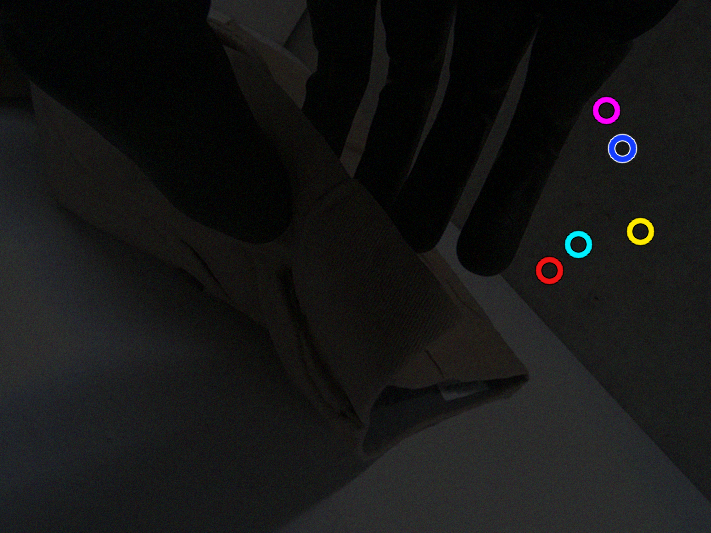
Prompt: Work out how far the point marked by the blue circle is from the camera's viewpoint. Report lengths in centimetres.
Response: 59.4

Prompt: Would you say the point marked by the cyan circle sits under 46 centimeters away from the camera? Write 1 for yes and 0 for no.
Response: 0

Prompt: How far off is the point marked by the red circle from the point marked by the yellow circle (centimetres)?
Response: 12.7

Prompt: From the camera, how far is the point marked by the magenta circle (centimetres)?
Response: 60.5

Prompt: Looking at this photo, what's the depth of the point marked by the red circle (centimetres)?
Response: 65.1

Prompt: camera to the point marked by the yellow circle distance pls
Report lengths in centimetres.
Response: 58.4

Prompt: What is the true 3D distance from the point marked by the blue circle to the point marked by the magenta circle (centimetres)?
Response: 5.9

